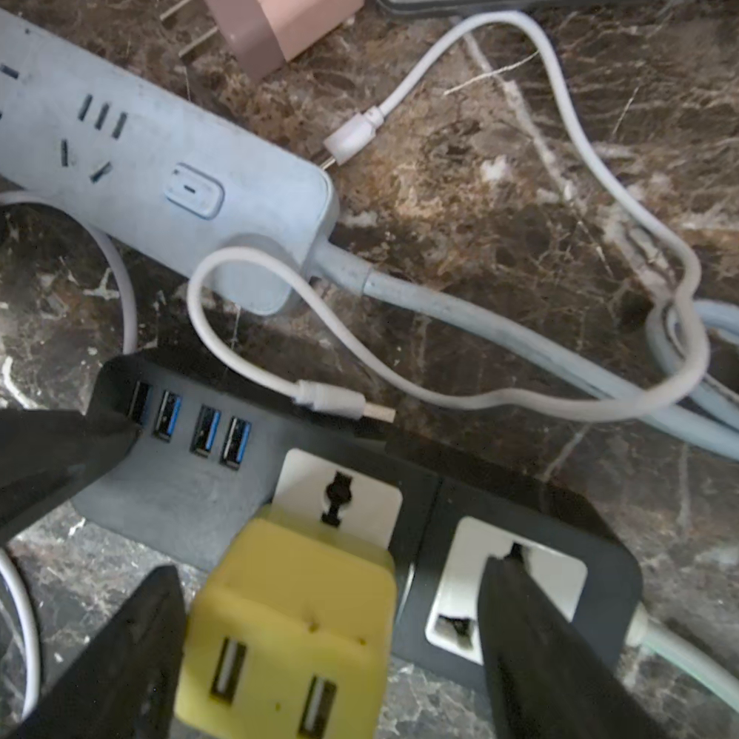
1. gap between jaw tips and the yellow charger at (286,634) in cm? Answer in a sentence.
From the fingertips, the distance to the yellow charger at (286,634) comes to 1.2 cm.
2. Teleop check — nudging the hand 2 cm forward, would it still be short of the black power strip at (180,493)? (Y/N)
Y
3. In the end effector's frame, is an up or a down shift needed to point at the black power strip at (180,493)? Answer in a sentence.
For pointing at the black power strip at (180,493), the required vertical shift in the gripper frame is down.
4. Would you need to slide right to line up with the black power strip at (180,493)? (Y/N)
N
